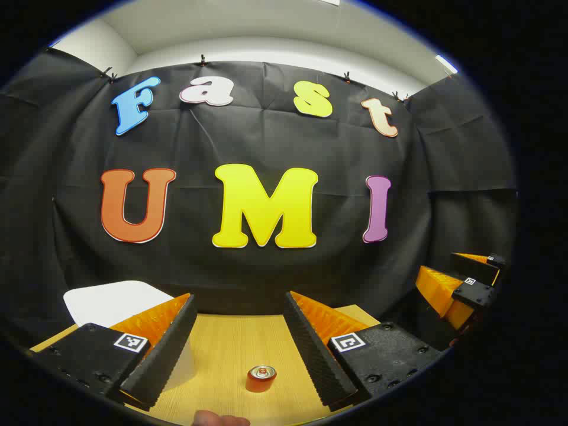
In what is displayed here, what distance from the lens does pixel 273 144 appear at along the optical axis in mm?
613

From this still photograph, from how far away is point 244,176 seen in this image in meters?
0.576

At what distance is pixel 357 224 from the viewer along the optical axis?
0.660 m

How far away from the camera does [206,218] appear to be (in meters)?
0.539

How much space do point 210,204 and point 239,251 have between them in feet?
0.614

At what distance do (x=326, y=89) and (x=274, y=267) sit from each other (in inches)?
35.53

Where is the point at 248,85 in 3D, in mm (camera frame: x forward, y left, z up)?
(609, 110, 600)

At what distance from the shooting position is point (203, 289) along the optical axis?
526 mm

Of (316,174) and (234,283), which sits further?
(316,174)

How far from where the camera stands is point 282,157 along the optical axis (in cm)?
61.7

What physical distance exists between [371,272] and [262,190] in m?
0.567

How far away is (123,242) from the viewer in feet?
1.474

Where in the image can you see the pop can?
(261, 378)

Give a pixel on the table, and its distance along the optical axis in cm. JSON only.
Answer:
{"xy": [228, 349], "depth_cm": 38.6}

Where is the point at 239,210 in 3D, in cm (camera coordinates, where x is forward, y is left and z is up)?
(56.4, 13.5, 0.7)

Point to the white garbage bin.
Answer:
(115, 301)

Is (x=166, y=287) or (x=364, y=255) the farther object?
(x=364, y=255)

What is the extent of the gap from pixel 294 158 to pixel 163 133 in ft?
1.579

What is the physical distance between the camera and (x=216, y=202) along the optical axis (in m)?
0.550
